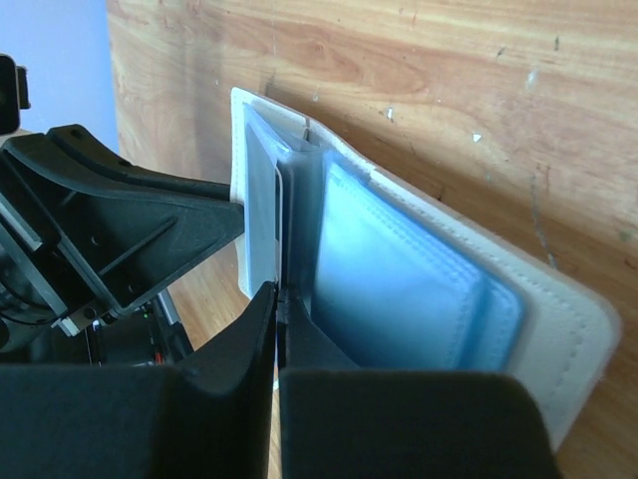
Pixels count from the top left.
Give the depth of the spot at (293, 26) relative to the camera. I need it in centimeters. Say it as you would aloud. -> Fifteen centimetres.
I need to know which of the spot at (367, 274) and the spot at (509, 43) is farther from the camera. -> The spot at (367, 274).
Which of the spot at (269, 168) and the spot at (518, 182) is at the greater distance from the camera? -> The spot at (269, 168).
Taking 20 centimetres as the threshold, is the spot at (149, 306) beyond it from the camera? -> Yes.
